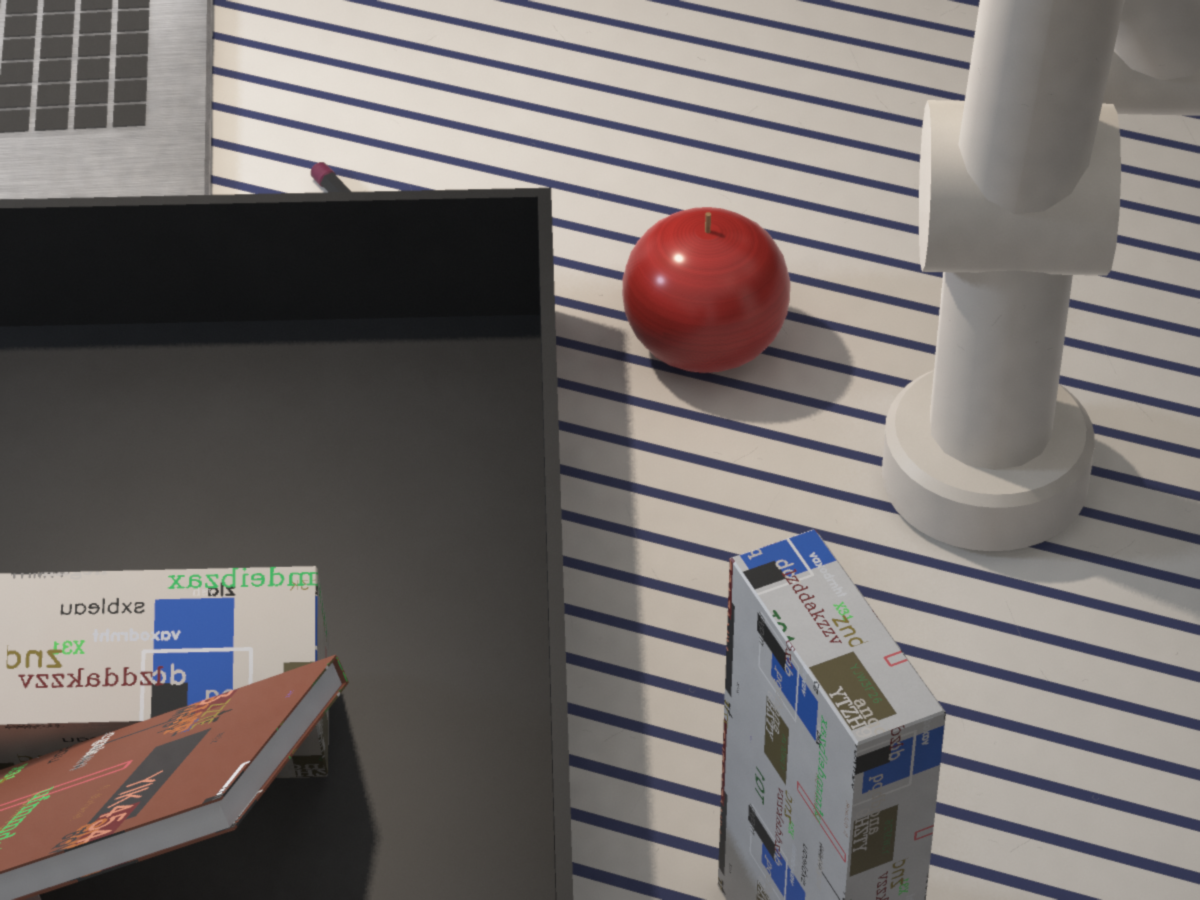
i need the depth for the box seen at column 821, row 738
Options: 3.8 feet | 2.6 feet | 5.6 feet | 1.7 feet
3.8 feet
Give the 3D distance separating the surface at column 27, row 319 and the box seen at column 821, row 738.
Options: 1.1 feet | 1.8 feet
1.8 feet
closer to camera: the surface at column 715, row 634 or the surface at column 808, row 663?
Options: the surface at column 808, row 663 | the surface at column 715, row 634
the surface at column 808, row 663
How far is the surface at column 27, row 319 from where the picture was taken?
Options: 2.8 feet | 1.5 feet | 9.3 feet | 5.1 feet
5.1 feet
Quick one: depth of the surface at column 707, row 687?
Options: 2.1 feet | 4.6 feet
4.6 feet
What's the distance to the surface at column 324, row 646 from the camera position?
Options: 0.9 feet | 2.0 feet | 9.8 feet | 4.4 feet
4.4 feet
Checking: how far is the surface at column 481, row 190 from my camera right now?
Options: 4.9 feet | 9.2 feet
4.9 feet
